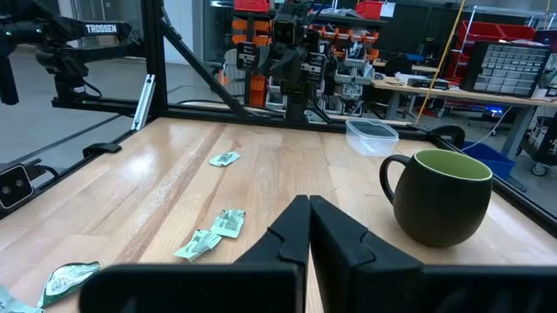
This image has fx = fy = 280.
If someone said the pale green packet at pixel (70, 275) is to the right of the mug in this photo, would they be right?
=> no
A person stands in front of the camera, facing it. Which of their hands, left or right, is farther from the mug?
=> right
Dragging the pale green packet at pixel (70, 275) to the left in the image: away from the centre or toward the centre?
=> away from the centre
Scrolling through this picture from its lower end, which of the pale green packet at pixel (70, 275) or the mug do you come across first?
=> the pale green packet
